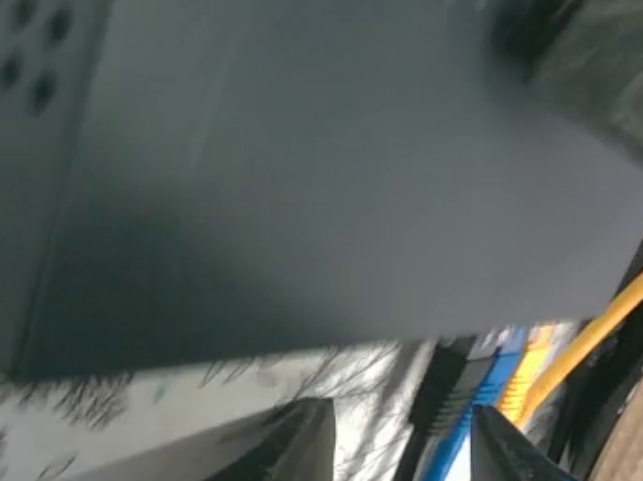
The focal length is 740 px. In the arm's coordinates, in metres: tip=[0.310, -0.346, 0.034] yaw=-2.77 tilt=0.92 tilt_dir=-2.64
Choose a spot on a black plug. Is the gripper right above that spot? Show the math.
Black plug: at (448, 388)
Spot straight below the gripper: (347, 386)
Error right in the image ≈ 0.015 m
Error up in the image ≈ -0.004 m
Image right, in the arm's axes = (cos(yaw), sin(yaw)) = (cos(-2.77), sin(-2.77)) = (-0.932, -0.363)
Image up, in the arm's axes = (-sin(yaw), cos(yaw)) = (0.363, -0.932)
Move = error right × image right + error up × image up = 0.015 × (-0.932, -0.363) + (-0.004) × (0.363, -0.932) = (-0.015, -0.002) m
Target = tip + move = (0.310, -0.346) + (-0.015, -0.002) = (0.295, -0.348) m
Length of the move = √((-0.015)² + (-0.002)²) = 0.015 m
Lined up (within 0.02 m)? 0.015 < 0.02, so yes
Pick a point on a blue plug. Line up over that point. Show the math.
Blue plug: at (505, 369)
Spot straight below the gripper: (347, 386)
Error right in the image ≈ 0.035 m
Error up in the image ≈ -0.013 m, ignoring height (the point only appears above the landing spot because of the viewpoint)
Image right, in the arm's axes = (cos(yaw), sin(yaw)) = (cos(-2.77), sin(-2.77)) = (-0.932, -0.363)
Image up, in the arm's axes = (-sin(yaw), cos(yaw)) = (0.363, -0.932)
Move = error right × image right + error up × image up = 0.035 × (-0.932, -0.363) + (-0.013) × (0.363, -0.932) = (-0.037, -0.001) m
Target = tip + move = (0.310, -0.346) + (-0.037, -0.001) = (0.273, -0.347) m
Length of the move = √((-0.037)² + (-0.001)²) = 0.037 m
Lined up before the move (within 0.02 m)? 0.037 ≥ 0.02, so no
